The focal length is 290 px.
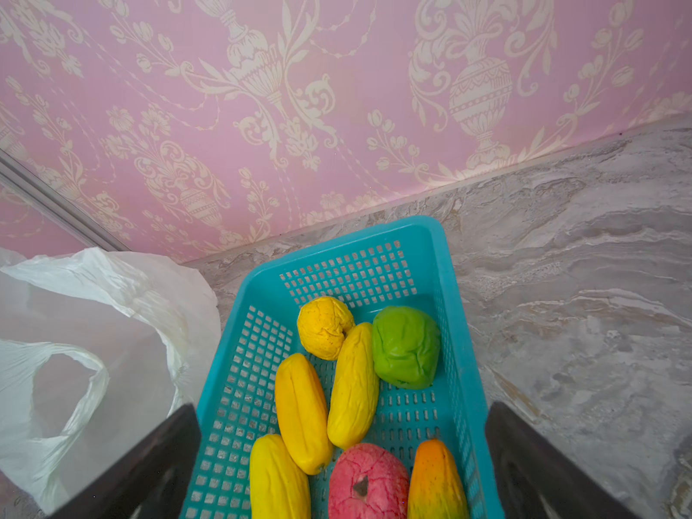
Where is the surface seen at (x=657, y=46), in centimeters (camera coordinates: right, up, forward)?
(36.9, 23.6, 34.8)

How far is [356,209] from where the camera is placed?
57.9 cm

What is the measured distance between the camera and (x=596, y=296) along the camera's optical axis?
296mm

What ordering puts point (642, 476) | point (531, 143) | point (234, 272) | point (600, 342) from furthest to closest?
point (234, 272), point (531, 143), point (600, 342), point (642, 476)

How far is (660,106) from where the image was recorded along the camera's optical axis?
1.292ft

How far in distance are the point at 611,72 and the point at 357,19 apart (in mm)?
327

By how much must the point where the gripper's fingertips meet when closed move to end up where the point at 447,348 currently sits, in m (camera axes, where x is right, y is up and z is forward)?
(0.094, -0.026, 0.171)

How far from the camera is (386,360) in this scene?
28.5 cm

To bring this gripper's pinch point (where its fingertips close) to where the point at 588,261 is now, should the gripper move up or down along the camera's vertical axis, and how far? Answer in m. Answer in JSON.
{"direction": "up", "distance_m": 0.047}

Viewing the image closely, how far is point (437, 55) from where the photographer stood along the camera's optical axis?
0.376m

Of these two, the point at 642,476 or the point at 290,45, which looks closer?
the point at 642,476

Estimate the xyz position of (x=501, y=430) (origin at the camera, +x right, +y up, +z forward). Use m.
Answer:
(0.045, -0.047, 0.087)

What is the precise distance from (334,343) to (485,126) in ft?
1.202

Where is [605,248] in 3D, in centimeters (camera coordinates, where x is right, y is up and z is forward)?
(28.0, 1.1, 32.1)

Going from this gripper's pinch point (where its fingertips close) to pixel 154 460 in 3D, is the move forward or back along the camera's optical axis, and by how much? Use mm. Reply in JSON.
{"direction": "back", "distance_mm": 21}

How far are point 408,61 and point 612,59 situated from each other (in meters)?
0.247

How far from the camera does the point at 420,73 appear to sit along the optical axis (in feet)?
1.292

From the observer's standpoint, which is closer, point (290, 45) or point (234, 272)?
point (290, 45)

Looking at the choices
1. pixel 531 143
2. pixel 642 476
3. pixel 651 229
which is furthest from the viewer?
pixel 531 143

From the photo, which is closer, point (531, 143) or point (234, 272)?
point (531, 143)

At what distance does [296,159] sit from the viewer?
511 mm

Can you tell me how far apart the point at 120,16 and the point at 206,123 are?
0.154 metres

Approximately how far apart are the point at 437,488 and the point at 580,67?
18.63 inches

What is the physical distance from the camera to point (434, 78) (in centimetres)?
39.7

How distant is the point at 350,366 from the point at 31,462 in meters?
0.287

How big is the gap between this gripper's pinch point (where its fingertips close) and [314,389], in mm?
241

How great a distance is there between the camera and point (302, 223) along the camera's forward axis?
62.6 centimetres
